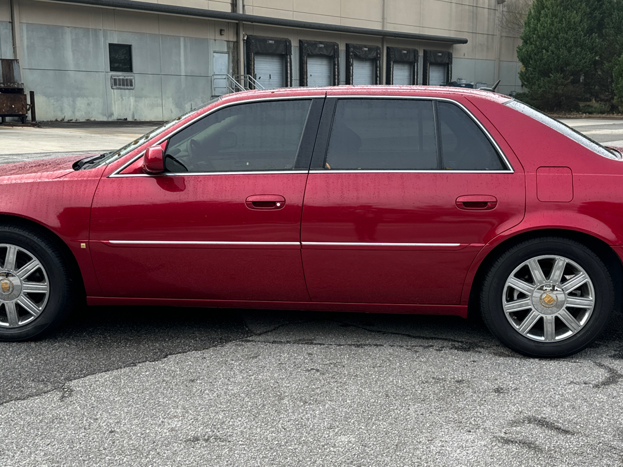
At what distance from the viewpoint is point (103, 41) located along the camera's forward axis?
30.1m

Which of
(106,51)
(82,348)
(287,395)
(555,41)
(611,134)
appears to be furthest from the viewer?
(555,41)

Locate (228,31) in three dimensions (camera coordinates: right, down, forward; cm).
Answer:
(-363, -883, 3388)

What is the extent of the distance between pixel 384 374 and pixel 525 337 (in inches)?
34.3

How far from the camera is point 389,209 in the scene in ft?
14.0

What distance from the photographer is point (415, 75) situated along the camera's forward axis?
42.7 m

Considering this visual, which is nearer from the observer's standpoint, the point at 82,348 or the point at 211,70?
the point at 82,348

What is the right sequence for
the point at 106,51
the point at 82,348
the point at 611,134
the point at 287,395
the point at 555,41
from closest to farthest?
the point at 287,395 < the point at 82,348 < the point at 611,134 < the point at 106,51 < the point at 555,41

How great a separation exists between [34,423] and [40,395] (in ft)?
1.15

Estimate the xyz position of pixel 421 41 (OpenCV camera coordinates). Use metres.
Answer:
(6.04, -10.53, 42.29)

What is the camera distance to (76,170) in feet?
15.3

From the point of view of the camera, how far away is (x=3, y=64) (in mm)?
25850

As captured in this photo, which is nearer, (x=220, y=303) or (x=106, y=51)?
(x=220, y=303)

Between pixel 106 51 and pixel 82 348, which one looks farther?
pixel 106 51

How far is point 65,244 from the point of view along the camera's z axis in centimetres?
454

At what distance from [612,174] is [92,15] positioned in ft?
92.9

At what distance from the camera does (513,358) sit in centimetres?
434

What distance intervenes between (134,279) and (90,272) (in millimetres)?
261

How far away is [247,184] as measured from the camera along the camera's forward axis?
4.40 meters

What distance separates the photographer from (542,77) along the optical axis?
40.9m

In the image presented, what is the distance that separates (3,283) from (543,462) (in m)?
3.15

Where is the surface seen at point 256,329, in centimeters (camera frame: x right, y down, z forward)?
(-34, 60, 486)

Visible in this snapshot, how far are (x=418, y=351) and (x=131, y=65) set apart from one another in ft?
94.0
